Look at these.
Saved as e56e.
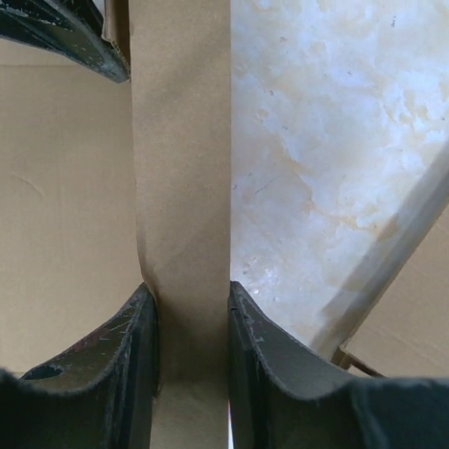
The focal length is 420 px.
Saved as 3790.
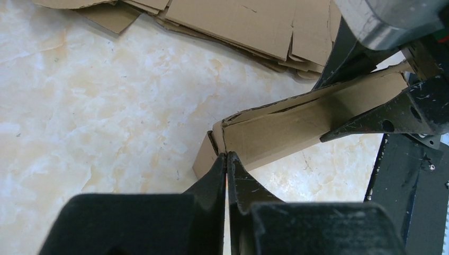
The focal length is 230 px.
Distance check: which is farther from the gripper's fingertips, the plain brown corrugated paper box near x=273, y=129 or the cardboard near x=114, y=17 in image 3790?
cardboard
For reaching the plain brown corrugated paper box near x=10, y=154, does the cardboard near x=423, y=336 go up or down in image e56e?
up
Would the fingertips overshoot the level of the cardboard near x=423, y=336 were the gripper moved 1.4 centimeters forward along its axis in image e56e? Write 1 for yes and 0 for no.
0
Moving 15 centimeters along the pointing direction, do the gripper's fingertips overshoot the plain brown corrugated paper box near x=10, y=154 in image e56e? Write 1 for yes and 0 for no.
1
